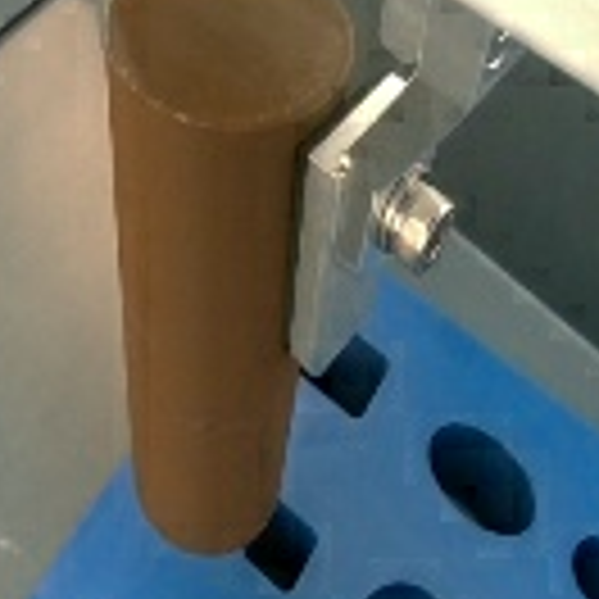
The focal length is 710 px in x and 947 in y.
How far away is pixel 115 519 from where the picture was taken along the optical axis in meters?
0.269

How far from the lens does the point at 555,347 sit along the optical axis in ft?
1.276

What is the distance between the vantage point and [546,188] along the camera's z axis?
0.379 m

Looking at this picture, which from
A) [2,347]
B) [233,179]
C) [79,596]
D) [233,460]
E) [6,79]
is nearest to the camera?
[233,179]

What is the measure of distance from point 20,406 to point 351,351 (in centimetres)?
16.5

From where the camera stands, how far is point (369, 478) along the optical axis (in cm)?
28.9

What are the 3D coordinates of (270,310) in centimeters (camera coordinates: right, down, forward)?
(-0.6, 0.2, 13.3)

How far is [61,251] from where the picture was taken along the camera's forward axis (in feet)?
1.257

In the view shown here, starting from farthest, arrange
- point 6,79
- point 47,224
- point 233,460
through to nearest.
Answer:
point 6,79 → point 47,224 → point 233,460

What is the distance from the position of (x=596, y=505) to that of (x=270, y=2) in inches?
9.18

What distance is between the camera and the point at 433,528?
0.283 meters

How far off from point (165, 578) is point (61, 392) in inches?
4.66

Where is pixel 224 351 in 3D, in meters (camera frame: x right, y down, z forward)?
(-0.015, 0.008, 0.136)

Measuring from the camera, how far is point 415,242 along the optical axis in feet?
0.382

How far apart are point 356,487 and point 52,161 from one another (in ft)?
0.790

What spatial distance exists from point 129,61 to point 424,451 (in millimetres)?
214

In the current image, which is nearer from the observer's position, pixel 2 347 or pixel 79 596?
pixel 79 596

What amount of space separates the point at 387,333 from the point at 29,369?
0.180 metres

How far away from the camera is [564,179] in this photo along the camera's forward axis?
373 mm

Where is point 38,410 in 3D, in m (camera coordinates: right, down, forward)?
(-0.130, 0.041, 0.340)

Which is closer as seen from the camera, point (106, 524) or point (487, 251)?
point (106, 524)

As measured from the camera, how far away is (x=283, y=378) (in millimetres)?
149

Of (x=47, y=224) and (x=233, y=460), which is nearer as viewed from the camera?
(x=233, y=460)
